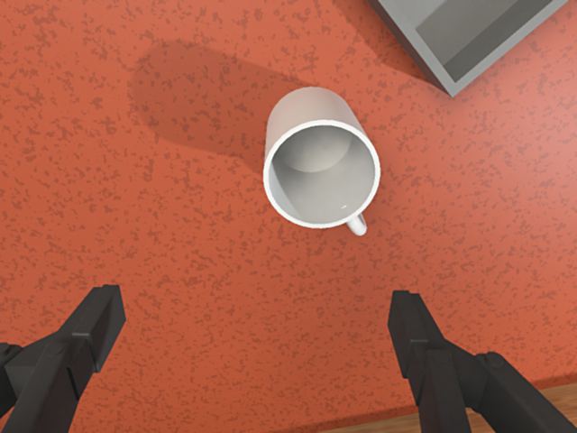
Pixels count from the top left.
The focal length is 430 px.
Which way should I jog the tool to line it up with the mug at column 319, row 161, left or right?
right
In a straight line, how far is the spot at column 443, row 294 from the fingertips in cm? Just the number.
36.6
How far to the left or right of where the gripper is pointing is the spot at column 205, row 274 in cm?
left: 7.7
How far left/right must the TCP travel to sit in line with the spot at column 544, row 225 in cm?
right: 26.6
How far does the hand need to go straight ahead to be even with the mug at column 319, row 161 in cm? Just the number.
24.5
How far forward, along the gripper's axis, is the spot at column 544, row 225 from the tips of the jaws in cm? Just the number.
25.6
